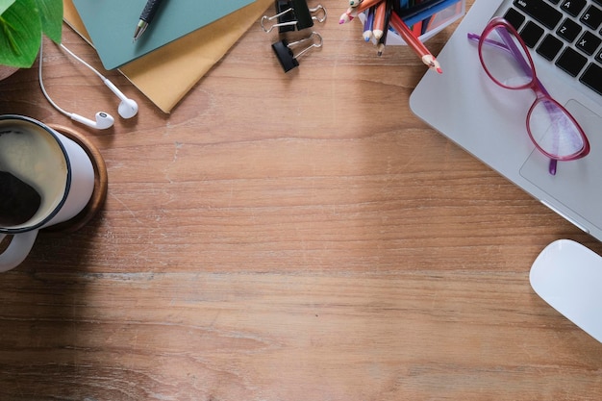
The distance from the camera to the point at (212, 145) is 78.4 cm.
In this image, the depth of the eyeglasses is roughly 76.2 cm.
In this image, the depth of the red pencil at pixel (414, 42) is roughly 71.4 cm.
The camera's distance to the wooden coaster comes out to 77.6 cm.
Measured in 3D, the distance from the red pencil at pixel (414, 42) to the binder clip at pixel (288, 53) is 12.2 cm.
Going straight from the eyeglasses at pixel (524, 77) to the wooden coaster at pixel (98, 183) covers 39.0 cm.
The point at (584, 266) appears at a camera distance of 75.6 cm.
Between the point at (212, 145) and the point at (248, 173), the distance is 4.2 cm.
